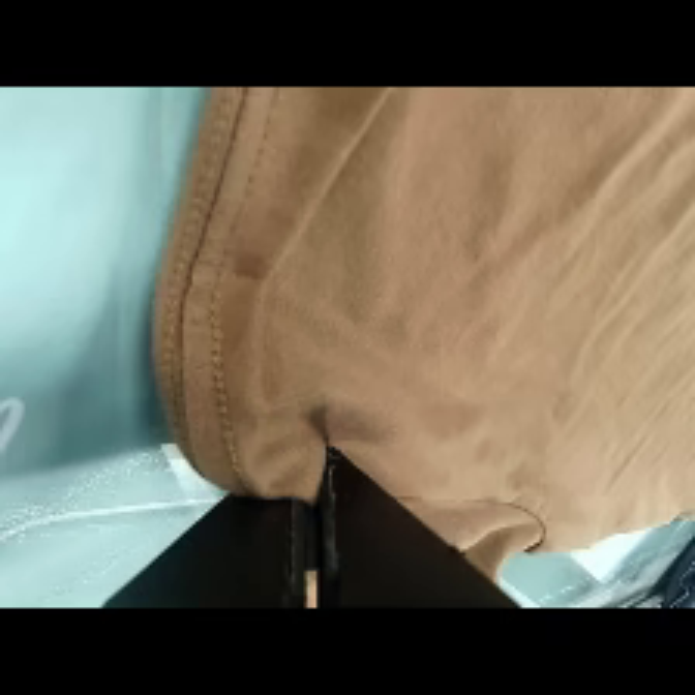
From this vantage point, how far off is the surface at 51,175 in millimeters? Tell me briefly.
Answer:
Depth: 100 mm.
